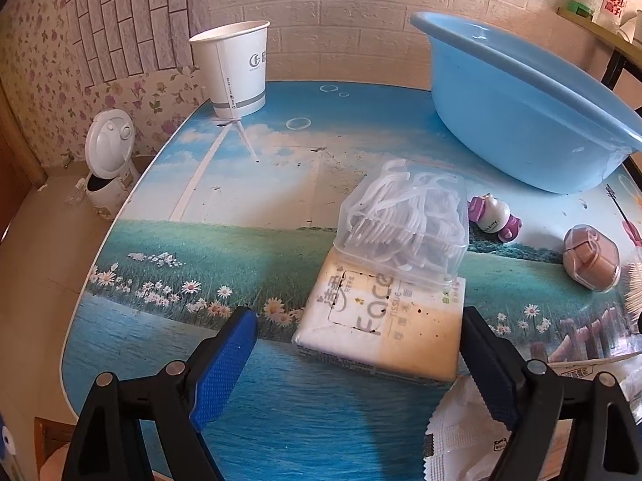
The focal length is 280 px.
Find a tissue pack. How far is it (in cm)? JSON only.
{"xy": [383, 325], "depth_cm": 10.1}
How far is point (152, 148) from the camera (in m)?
0.864
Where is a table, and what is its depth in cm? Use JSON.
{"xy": [273, 421], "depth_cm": 9.4}
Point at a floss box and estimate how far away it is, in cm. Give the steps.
Location: (406, 221)
Edges: (346, 199), (468, 240)
Apparent size = sqrt((468 - 346)^2 + (240 - 199)^2) = 129 px
True size ≈ 5.7 cm
Distance from the camera = focal length * true size / apparent size = 280 * 5.7 / 129 = 12.4 cm
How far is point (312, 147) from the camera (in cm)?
20.4
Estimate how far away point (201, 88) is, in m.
0.681
